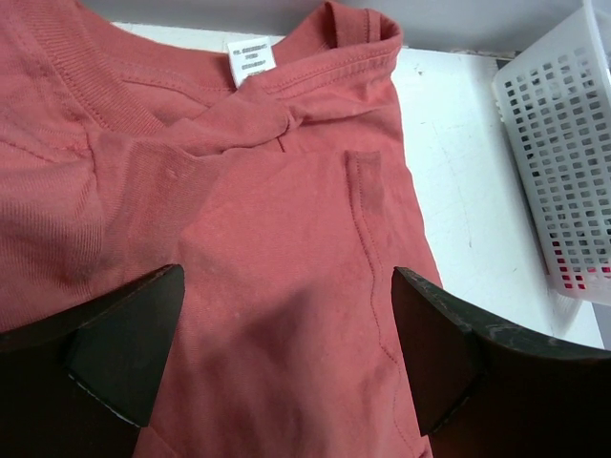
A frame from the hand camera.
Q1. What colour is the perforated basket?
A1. White

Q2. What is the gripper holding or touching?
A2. Nothing held; possibly touching the red fabric

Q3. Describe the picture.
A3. A crumpled red garment with a small white tag lies on a white surface beside a white perforated basket, with two dark gripper fingers in the foreground.

Q4. dist the white label located at (249, 61) to the point at (578, 196)? Reply in plain English.
A4. 37.5 cm

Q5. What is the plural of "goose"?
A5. Geese

